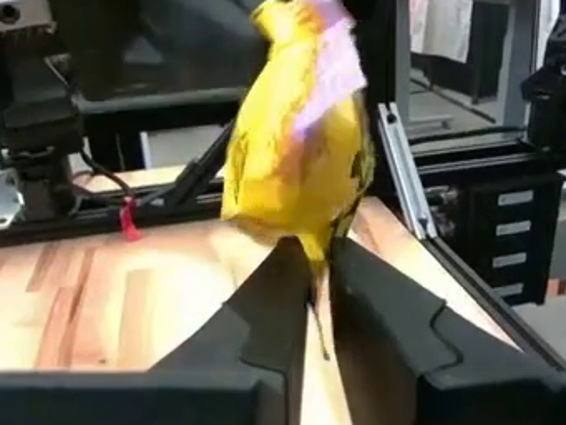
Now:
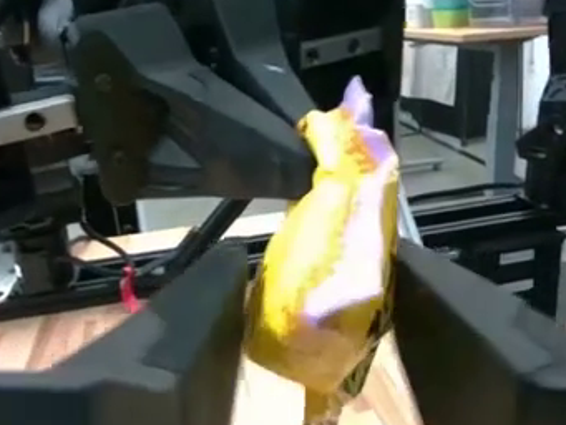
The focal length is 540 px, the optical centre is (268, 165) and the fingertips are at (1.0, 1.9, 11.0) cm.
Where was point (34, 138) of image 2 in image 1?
[8, 32]
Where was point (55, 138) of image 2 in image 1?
[31, 35]
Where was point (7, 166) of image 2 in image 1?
out of view
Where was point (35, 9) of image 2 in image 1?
out of view
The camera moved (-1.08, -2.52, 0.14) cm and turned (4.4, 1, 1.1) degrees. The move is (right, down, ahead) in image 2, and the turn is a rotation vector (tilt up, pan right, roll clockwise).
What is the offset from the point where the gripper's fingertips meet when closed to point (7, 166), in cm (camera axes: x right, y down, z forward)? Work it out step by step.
Same point in image 1: out of view, so can't triangulate
Depth: about 16.6 cm
Right of the camera = (x - centre x) * depth / focal length = (7 - 268) * 16.6 / 540 = -8.0 cm
Down from the camera = (y - centre y) * depth / focal length = (166 - 165) * 16.6 / 540 = 0.0 cm
From the fingertips = (right, down, depth) - fingertips = (-8.0, 0.0, 16.6) - (1.0, 1.9, 11.0) = (-9.0, -1.9, 5.6) cm
Between the fingers? no
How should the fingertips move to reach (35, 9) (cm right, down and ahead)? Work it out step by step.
Same point in image 1: out of view, so can't triangulate
Depth: about 27.8 cm
Right of the camera = (x - centre x) * depth / focal length = (35 - 268) * 27.8 / 540 = -12.0 cm
Down from the camera = (y - centre y) * depth / focal length = (9 - 165) * 27.8 / 540 = -8.0 cm
From the fingertips = (right, down, depth) - fingertips = (-12.0, -8.0, 27.8) - (1.0, 1.9, 11.0) = (-13.0, -9.9, 16.8) cm
Between the fingers? no
